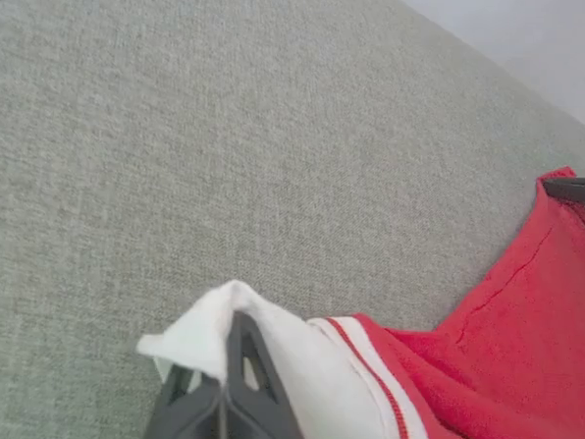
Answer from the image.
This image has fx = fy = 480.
Of point 482,415 and point 419,97, the one sitting further away is point 419,97.
From the lens, point 29,391 is about 10.8 cm away.
Point 455,178 is at a depth of 25.3 cm.
Of point 537,24 and point 216,166, the shallower in depth is point 216,166.
From where the picture was taken, point 413,113 is about 25.9 cm away.
Between point 419,97 and point 455,178, the distance is 4.9 cm.
The vector from point 29,391 to point 216,166 has a length of 9.4 cm.
